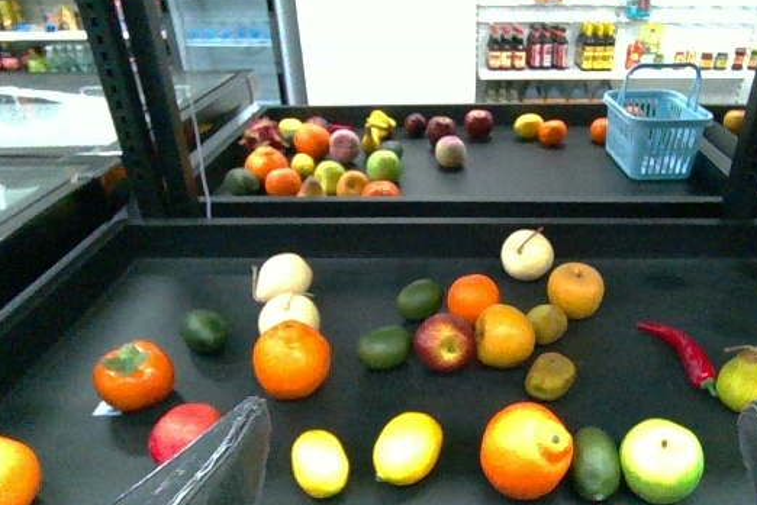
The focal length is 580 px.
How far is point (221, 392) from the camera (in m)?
0.738
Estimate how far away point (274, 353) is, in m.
0.695
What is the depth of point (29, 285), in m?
0.889
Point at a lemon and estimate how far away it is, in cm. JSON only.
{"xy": [405, 452], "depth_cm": 59.7}
